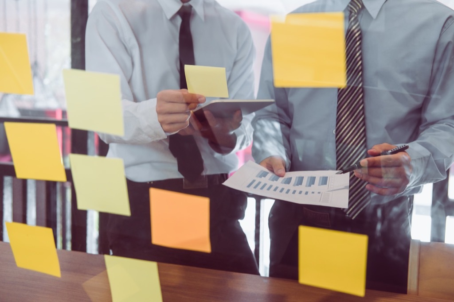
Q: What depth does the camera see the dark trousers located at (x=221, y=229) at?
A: about 1.41 m
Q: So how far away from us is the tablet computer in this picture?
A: about 1.31 m
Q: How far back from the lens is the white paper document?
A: about 1.31 m
